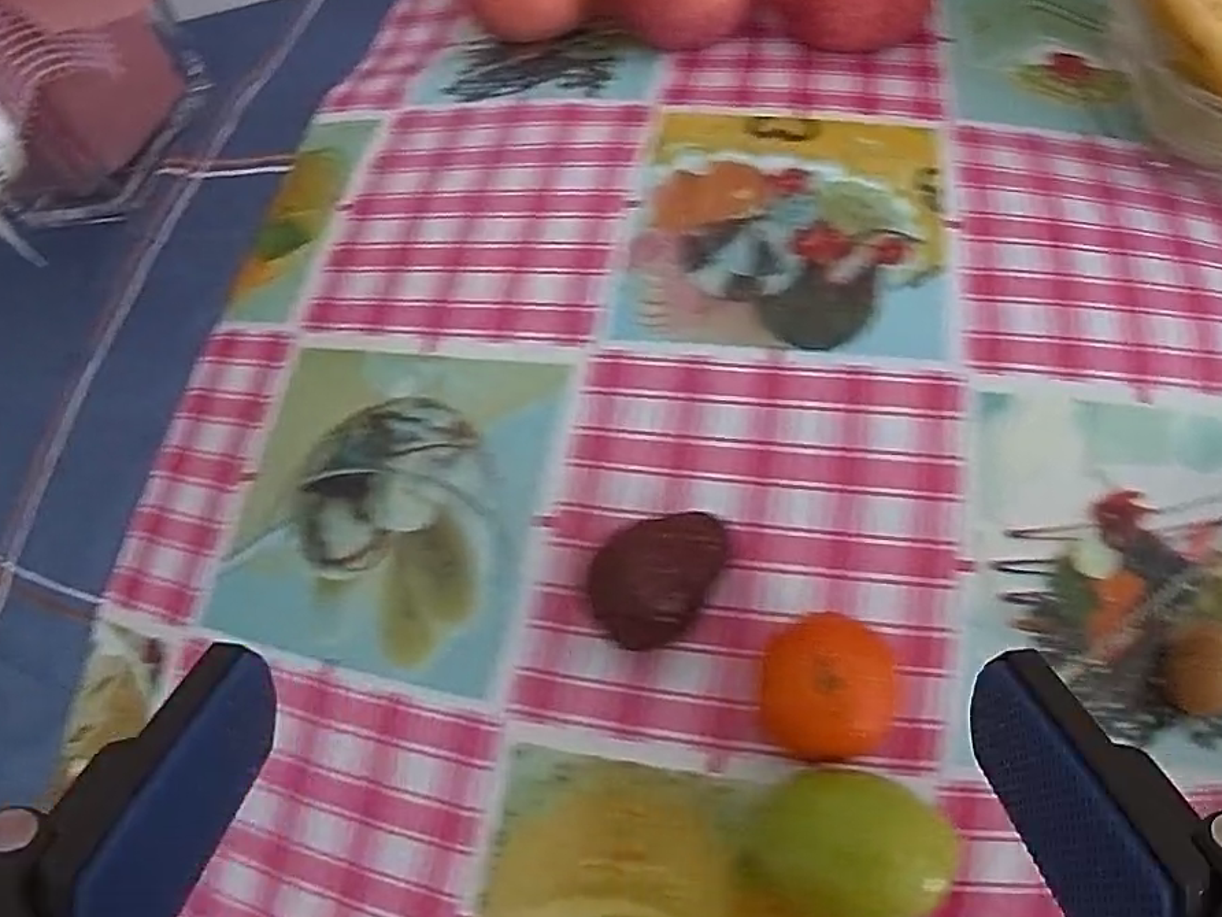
In OpenGL-style texture coordinates with v = 0 at the bottom of the image, which has the greater v, the green pear-like fruit at (852,847) or the orange tangerine at (829,687)? Format: JSON
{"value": "the orange tangerine"}

Nudge the green pear-like fruit at (852,847) a little rightward in the picture: are the dark brown avocado and the green pear-like fruit at (852,847) then further apart or closer together? Format: JSON
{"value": "further apart"}

In a Cartesian frame with y pointing up over the image, would subtracting the y of the dark brown avocado from the y of the green pear-like fruit at (852,847) give a negative or positive number? Format: JSON
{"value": "negative"}

To bring the dark brown avocado toward the green pear-like fruit at (852,847), should the gripper drag it leftward in the image? Format: JSON
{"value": "no"}

